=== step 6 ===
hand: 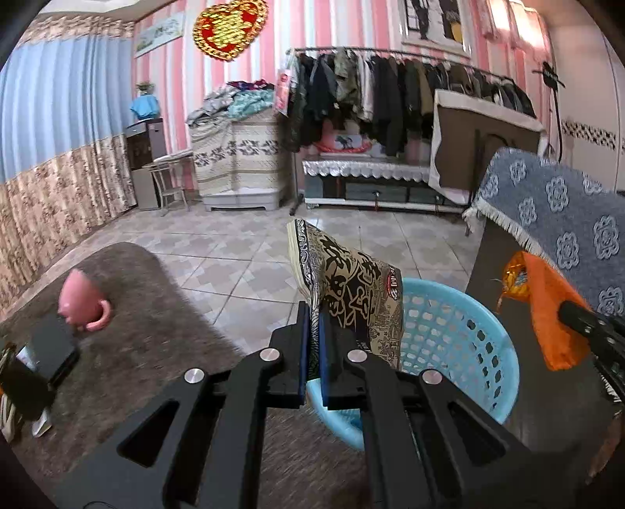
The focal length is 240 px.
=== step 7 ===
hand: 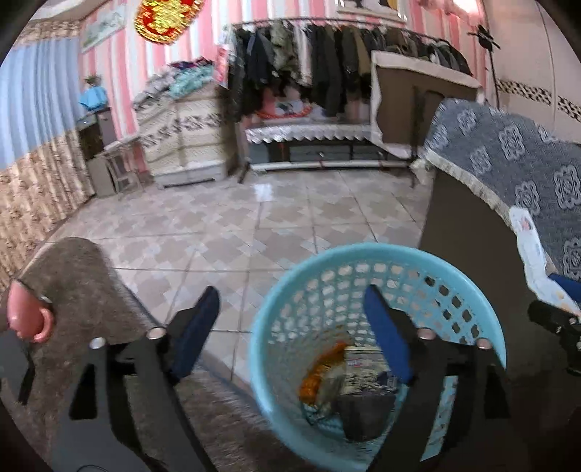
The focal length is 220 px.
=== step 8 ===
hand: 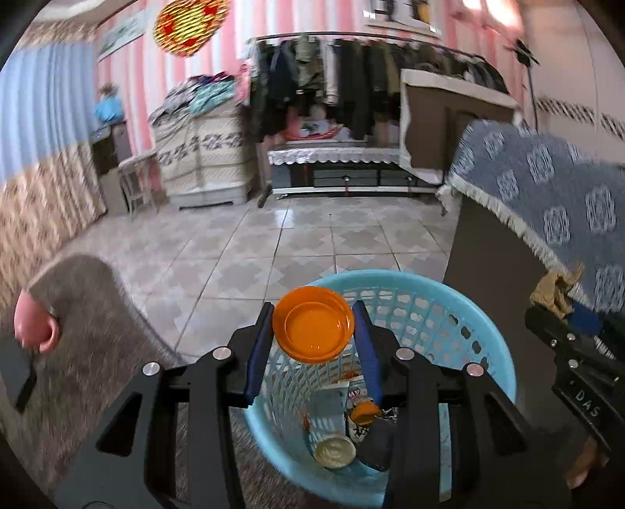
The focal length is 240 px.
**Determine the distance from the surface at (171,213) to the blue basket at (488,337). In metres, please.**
Around 2.2 m

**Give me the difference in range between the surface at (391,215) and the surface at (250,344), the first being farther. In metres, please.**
Around 1.5 m

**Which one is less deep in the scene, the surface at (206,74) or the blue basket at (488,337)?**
The blue basket at (488,337)

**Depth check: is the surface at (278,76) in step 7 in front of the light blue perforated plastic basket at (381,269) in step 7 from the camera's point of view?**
No

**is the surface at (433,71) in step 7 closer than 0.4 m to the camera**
No

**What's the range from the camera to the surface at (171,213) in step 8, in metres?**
Around 1.9 m

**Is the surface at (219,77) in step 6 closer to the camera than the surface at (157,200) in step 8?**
Yes

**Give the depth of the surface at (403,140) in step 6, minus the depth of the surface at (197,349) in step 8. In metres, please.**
0.8 m

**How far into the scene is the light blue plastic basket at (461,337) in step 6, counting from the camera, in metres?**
Around 0.3 m

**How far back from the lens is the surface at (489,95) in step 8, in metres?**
Around 1.1 m

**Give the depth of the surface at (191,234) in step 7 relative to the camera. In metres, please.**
Around 1.2 m

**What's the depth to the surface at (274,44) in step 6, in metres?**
Around 1.6 m

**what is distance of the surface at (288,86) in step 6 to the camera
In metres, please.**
Around 1.4 m

